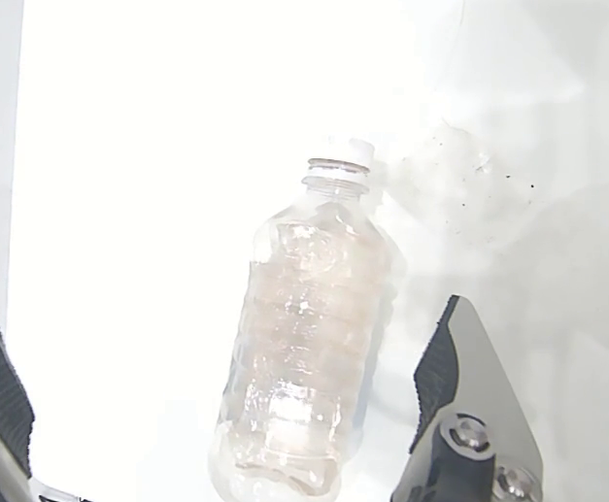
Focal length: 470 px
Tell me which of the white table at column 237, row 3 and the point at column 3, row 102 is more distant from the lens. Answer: the point at column 3, row 102
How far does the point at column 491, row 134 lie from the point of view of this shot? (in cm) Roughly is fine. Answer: 25cm
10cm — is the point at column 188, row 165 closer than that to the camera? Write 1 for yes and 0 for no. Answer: 0
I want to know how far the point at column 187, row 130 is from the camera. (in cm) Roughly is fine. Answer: 28cm
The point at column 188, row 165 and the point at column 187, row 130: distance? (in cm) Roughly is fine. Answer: 2cm
